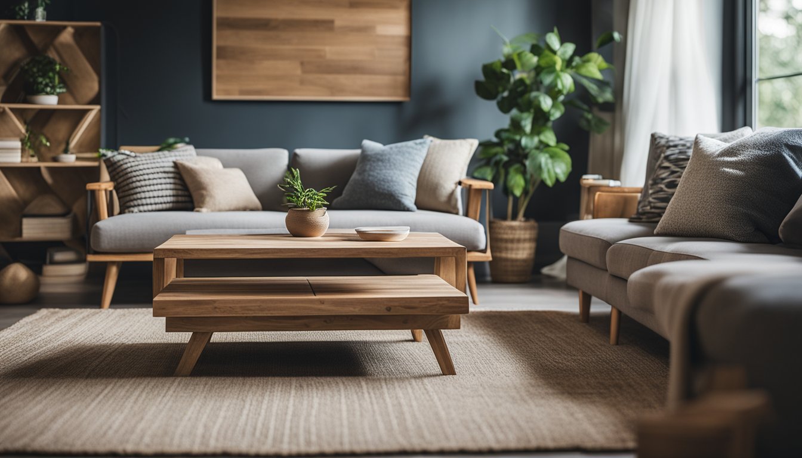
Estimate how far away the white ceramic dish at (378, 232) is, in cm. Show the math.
Edges: (356, 233), (410, 231)
Actual size ~ 20.1 cm
Size in pixels = sqrt((410 - 356)**2 + (233 - 231)**2) = 54 px
Focal length ~ 740 px
Distance from the camera = focal length * actual size / size in pixels = 740 * 20.1 / 54 = 275.4 cm
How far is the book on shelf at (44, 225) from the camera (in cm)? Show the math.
Edges: (21, 227), (73, 227)
Actual size ~ 33.7 cm
Size in pixels = 73 - 21 = 52 px
Distance from the camera = focal length * actual size / size in pixels = 740 * 33.7 / 52 = 479.6 cm
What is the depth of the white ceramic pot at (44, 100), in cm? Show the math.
Edges: (26, 99), (58, 100)
Actual size ~ 20.6 cm
Size in pixels = sqrt((58 - 26)**2 + (100 - 99)**2) = 32 px
Distance from the camera = focal length * actual size / size in pixels = 740 * 20.6 / 32 = 476.4 cm
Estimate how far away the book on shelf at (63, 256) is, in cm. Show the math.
Edges: (46, 256), (85, 256)
Actual size ~ 25.3 cm
Size in pixels = 85 - 46 = 39 px
Distance from the camera = focal length * actual size / size in pixels = 740 * 25.3 / 39 = 480.1 cm
